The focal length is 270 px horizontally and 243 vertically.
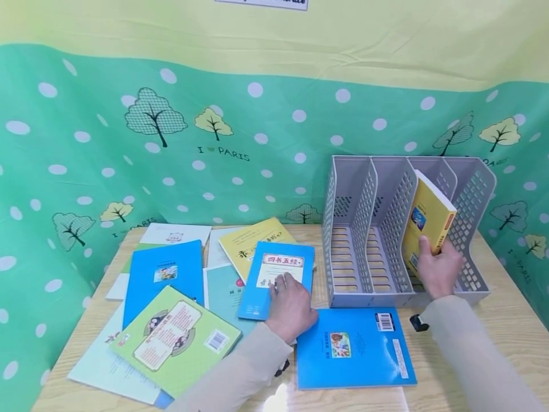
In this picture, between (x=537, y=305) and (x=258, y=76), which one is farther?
(x=537, y=305)

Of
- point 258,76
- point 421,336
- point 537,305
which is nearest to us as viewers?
point 258,76

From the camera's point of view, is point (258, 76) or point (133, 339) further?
point (133, 339)

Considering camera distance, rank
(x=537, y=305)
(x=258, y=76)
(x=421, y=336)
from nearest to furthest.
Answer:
(x=258, y=76) < (x=421, y=336) < (x=537, y=305)

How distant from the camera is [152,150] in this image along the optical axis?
1.929 feet

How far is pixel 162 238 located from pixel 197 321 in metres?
0.290

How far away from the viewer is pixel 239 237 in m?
0.713

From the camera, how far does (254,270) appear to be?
62.5 centimetres

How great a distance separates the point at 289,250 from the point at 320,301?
0.150m

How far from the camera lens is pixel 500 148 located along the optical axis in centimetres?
53.2

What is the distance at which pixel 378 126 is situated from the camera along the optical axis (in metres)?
0.502

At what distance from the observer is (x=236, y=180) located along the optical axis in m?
0.668

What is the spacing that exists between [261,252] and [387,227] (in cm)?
33.0

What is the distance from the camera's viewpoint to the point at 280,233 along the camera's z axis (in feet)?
2.344

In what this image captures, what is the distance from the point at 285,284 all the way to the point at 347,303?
0.141 m

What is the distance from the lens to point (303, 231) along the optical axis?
29.35 inches

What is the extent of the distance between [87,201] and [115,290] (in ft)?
0.767

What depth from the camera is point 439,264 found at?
1.438 ft

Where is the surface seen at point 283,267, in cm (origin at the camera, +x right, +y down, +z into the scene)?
(2.2, 16.1, 62.8)

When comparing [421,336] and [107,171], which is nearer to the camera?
[421,336]

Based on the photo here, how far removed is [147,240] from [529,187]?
1001mm

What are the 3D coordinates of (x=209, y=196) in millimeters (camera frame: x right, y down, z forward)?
(-162, -26, 698)

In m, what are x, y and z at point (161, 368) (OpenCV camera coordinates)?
(-0.199, 0.321, 0.501)
